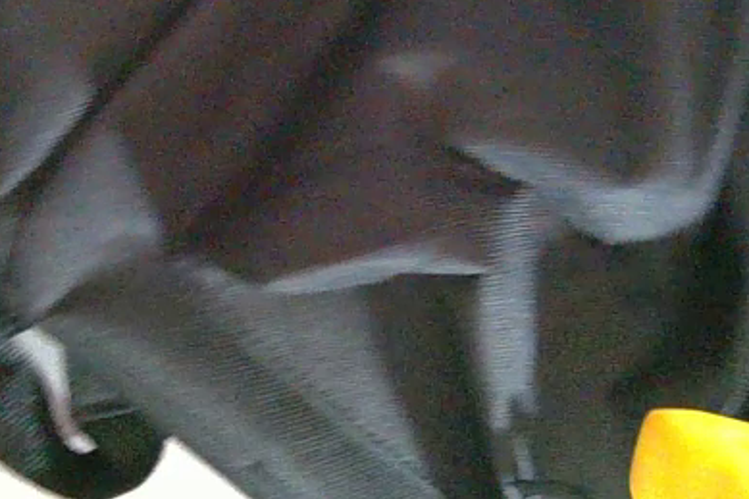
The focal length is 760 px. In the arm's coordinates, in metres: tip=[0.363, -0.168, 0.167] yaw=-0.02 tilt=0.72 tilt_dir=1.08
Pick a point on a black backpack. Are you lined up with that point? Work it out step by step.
Black backpack: pixel (414, 83)
Going straight down, the gripper lands at: (147, 376)
Offset right in the image ≈ 0.058 m
Offset up in the image ≈ 0.067 m
Image right, in the arm's axes = (cos(yaw), sin(yaw)) = (cos(-0.02), sin(-0.02)) = (1.000, -0.020)
Image up, in the arm's axes = (-sin(yaw), cos(yaw)) = (0.020, 1.000)
Move = offset right × image right + offset up × image up = 0.058 × (1.000, -0.020) + 0.067 × (0.020, 1.000) = (0.059, 0.066) m
New position = tip + move = (0.363, -0.168) + (0.059, 0.066) = (0.422, -0.102) m
Length of the move = √(0.059² + 0.066²) = 0.089 m
Lined up (within 0.02 m)? 0.089 ≥ 0.02, so no
